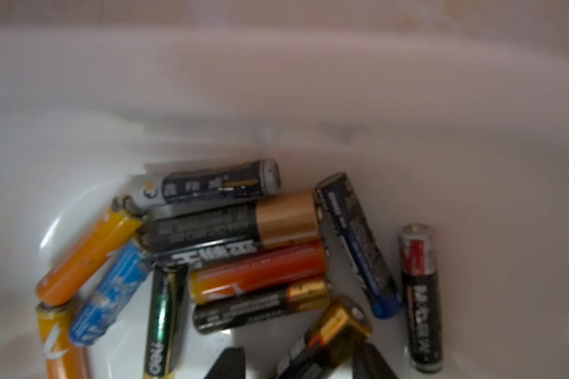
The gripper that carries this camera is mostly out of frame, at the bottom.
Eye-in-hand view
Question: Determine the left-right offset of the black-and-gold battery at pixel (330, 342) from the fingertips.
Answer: With respect to the gripper tips, the lateral displacement of the black-and-gold battery at pixel (330, 342) is 1.0 cm to the right.

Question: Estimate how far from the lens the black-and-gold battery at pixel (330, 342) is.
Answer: The image puts the black-and-gold battery at pixel (330, 342) at a depth of 8.7 cm.

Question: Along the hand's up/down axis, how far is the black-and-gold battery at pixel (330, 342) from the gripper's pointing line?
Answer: In tool coordinates, the vertical delta from the gripper's pointing axis to the black-and-gold battery at pixel (330, 342) is 1.4 cm up.

